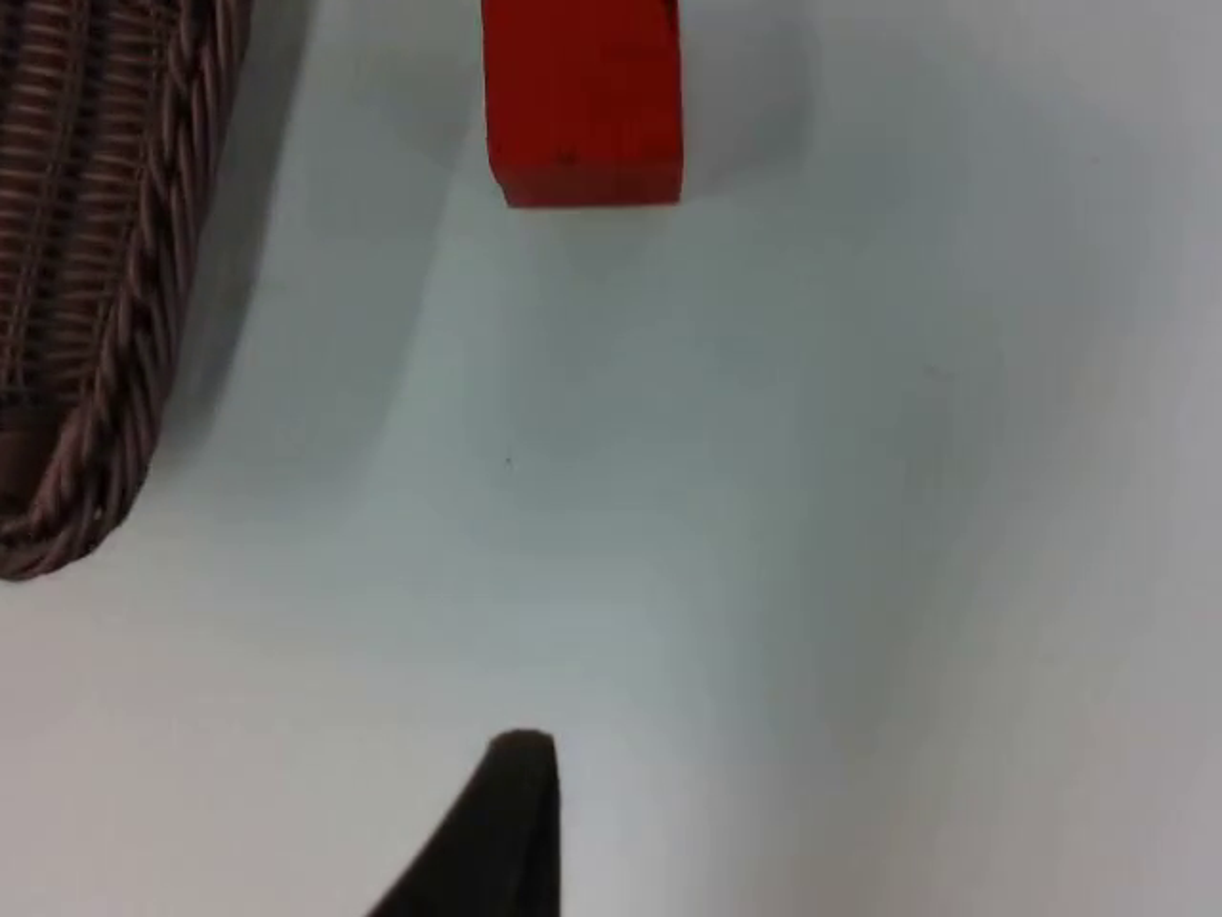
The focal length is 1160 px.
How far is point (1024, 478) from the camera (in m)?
0.33
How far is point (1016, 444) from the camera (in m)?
0.33
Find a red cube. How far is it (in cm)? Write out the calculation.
Position in the image: (581, 96)
Edge pixels: (485, 104), (680, 104)
Size in pixels = 680 - 485 = 195 px
Real size: about 4.7 cm
Distance = focal length * real size / size in pixels = 1160 * 4.7 / 195 = 28.0 cm
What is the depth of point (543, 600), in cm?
33.1
